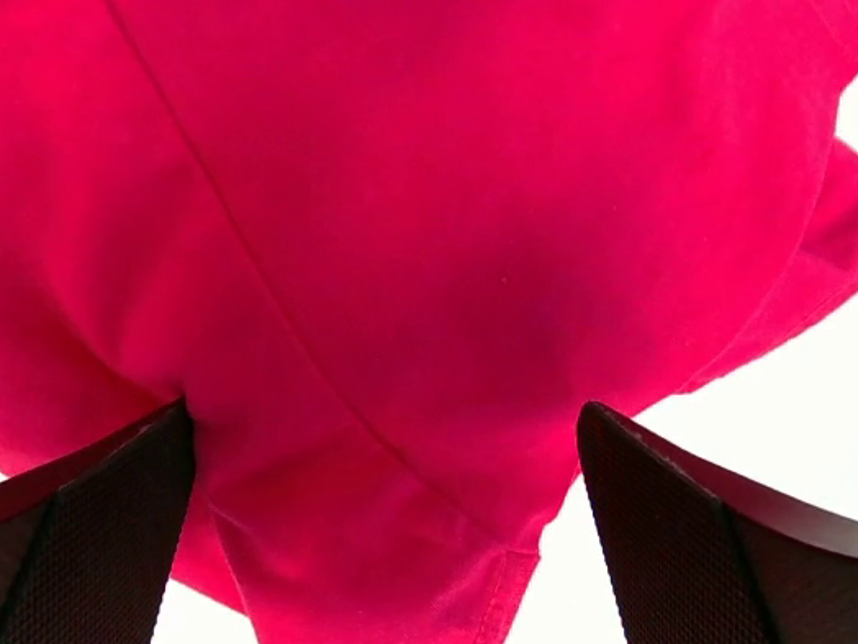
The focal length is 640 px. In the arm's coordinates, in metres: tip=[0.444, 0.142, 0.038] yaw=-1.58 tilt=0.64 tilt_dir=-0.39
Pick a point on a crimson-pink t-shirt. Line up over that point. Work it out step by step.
Crimson-pink t-shirt: pixel (385, 204)
Spot straight below the gripper: (385, 416)
Offset right in the image ≈ 0.000 m
Offset up in the image ≈ 0.048 m
Image right, in the arm's axes = (cos(yaw), sin(yaw)) = (cos(-1.58), sin(-1.58)) = (-0.009, -1.000)
Image up, in the arm's axes = (-sin(yaw), cos(yaw)) = (1.000, -0.009)
Move = offset right × image right + offset up × image up = 0.000 × (-0.009, -1.000) + 0.048 × (1.000, -0.009) = (0.048, 0.000) m
New position = tip + move = (0.444, 0.142) + (0.048, 0.000) = (0.492, 0.142) m
Length of the move = √(0.048² + 0.000²) = 0.048 m
Lined up to begin with (within 0.02 m)? 0.048 ≥ 0.02, so no
